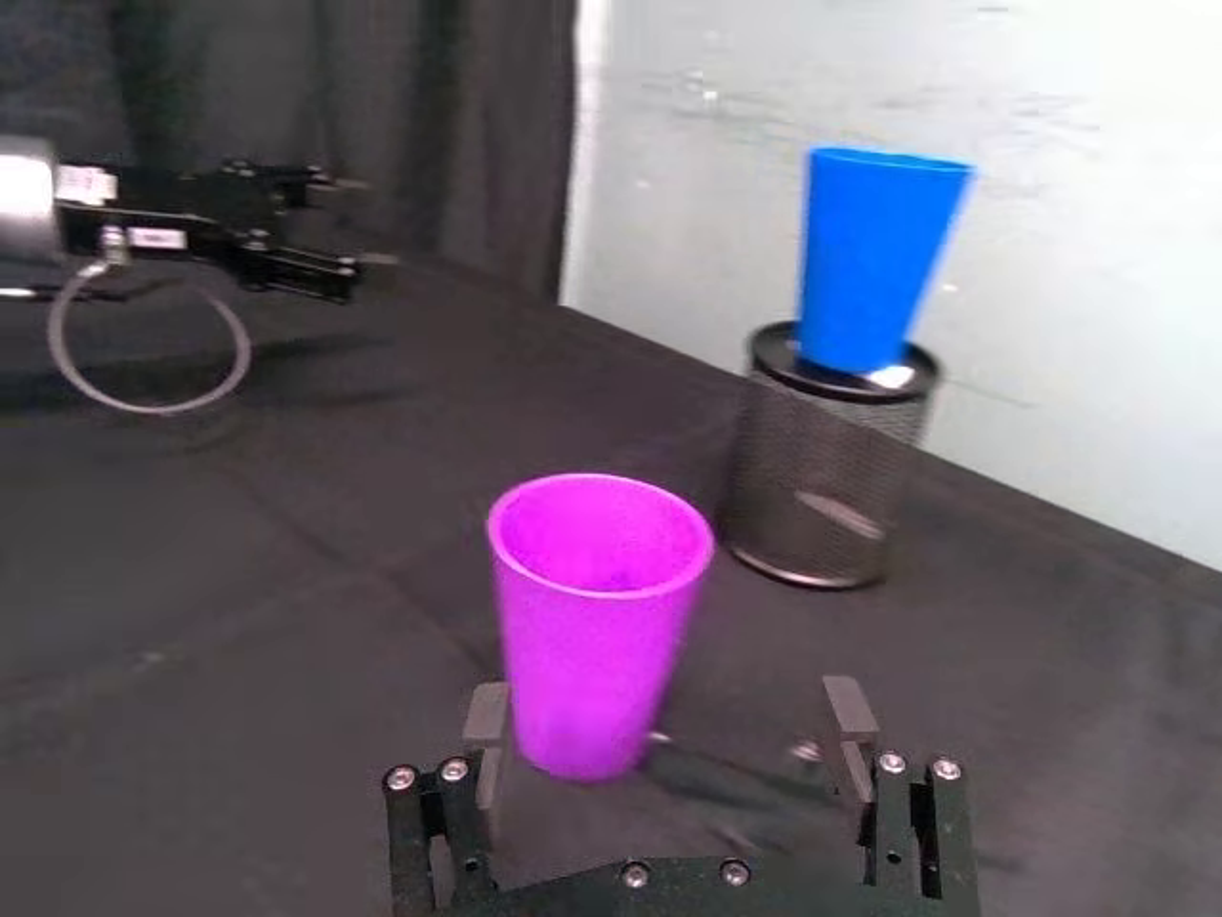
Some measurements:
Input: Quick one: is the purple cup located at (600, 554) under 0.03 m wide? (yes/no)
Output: No
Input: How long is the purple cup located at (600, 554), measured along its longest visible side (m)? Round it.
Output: 0.10
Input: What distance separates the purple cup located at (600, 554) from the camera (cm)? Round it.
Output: 26
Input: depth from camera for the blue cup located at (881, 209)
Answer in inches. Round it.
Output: 11
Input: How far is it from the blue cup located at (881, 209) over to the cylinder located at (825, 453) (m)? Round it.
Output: 0.10
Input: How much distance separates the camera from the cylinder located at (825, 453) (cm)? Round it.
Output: 31
